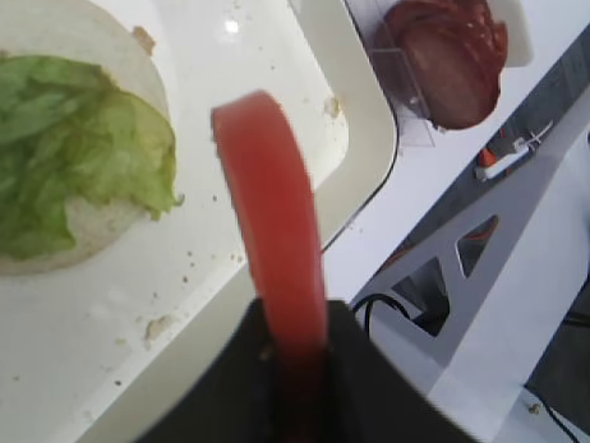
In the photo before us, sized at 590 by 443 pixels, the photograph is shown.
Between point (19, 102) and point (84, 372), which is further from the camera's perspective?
point (84, 372)

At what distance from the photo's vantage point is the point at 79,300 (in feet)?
0.782

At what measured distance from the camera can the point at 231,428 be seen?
7.5 cm

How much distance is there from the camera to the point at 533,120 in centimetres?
168.6

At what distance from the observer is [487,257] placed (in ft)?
1.554

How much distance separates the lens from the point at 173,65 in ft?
0.799

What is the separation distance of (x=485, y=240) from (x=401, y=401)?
41.3 cm

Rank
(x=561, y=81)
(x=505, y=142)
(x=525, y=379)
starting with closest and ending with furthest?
1. (x=525, y=379)
2. (x=505, y=142)
3. (x=561, y=81)

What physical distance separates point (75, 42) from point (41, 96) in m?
0.025

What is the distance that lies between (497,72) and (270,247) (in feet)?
0.646

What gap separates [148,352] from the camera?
263mm

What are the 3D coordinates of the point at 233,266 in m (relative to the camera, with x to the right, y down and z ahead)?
(-0.028, 0.020, 0.281)

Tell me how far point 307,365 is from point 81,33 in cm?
15.5

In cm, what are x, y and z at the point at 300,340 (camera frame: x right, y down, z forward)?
(0.1, 1.9, 10.0)

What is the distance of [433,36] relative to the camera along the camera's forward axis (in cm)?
26.5

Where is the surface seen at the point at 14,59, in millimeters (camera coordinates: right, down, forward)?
(-86, -50, 193)

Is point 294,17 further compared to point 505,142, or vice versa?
point 505,142

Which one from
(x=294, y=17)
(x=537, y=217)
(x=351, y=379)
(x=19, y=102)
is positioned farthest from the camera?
(x=537, y=217)

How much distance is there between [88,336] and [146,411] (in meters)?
0.039

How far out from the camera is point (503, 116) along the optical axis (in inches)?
15.65

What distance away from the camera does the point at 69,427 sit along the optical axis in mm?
247

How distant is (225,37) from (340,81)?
0.205 ft
